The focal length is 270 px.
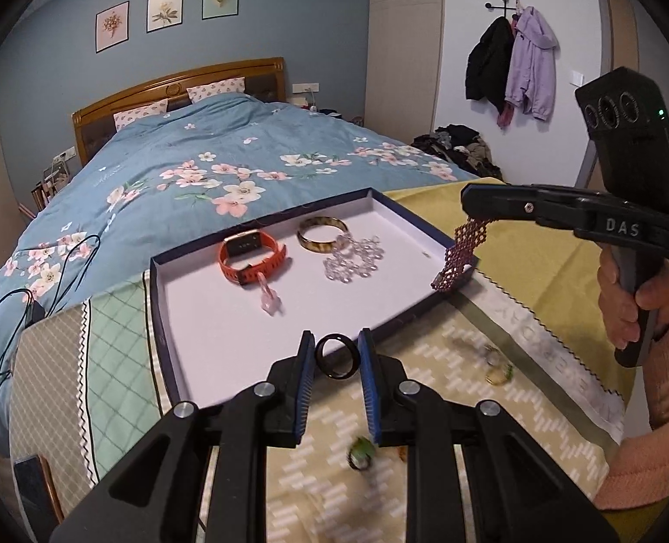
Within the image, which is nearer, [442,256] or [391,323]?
[391,323]

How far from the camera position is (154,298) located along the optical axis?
204 millimetres

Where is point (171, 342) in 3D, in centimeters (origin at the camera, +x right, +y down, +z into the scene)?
(-14.3, 6.2, 19.8)

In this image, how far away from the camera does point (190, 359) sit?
0.627 feet

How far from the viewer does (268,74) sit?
5.508 ft

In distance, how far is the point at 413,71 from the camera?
1.67m

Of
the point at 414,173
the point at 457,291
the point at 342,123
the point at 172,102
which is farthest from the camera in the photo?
the point at 172,102

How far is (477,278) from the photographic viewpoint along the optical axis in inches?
10.86

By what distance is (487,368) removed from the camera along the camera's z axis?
19.2 centimetres

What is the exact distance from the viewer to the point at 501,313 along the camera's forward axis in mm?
237

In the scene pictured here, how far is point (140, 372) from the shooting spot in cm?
17.5

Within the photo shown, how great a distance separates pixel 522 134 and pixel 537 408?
1711mm

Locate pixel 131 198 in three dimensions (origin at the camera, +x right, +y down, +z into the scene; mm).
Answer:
(-508, -182, 511)

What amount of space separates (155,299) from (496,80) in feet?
5.84

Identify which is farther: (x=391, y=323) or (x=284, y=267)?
(x=284, y=267)

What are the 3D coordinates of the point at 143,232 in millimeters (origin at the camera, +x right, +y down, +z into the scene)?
(-362, -73, 409)

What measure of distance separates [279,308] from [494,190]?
0.20m

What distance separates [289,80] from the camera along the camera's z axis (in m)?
1.88

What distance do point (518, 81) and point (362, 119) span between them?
1.78 meters

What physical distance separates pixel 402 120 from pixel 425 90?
389 mm

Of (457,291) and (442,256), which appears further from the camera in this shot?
(442,256)

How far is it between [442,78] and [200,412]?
7.301 ft

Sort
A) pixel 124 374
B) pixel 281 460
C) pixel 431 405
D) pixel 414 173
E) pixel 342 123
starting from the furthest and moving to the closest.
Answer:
1. pixel 342 123
2. pixel 414 173
3. pixel 124 374
4. pixel 281 460
5. pixel 431 405
